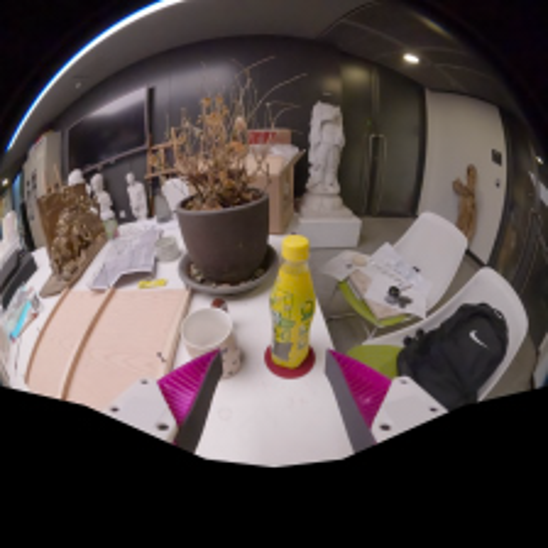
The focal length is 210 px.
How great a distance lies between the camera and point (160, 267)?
611 mm

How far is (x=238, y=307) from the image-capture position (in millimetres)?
477

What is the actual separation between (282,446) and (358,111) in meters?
3.369

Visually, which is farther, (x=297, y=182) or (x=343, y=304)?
(x=297, y=182)

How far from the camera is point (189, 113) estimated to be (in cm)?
177.9

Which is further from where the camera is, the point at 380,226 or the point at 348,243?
the point at 380,226

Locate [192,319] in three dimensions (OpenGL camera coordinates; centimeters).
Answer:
(-13.5, -7.5, -32.9)

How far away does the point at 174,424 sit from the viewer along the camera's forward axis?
64 mm

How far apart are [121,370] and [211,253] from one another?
0.327 meters

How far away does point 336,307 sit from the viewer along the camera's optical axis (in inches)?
61.62

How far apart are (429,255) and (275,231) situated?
83.3cm

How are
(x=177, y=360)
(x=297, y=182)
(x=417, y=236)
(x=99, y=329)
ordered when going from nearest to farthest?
1. (x=177, y=360)
2. (x=99, y=329)
3. (x=417, y=236)
4. (x=297, y=182)

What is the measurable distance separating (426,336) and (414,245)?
0.627 metres

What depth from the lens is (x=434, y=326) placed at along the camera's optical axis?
67.5cm

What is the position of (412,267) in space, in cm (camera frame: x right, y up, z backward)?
(77.5, 3.1, -102.4)

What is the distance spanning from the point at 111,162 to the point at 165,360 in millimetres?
2924

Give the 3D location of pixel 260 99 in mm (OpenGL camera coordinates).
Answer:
(-160, 2016, -1846)

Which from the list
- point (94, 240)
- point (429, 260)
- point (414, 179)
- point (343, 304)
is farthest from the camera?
point (414, 179)

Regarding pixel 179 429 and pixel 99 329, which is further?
pixel 99 329

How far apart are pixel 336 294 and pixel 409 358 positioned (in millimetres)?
1115

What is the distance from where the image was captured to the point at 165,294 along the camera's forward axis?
50.3 cm

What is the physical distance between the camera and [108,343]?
35.5cm

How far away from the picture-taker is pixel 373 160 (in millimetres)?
2612
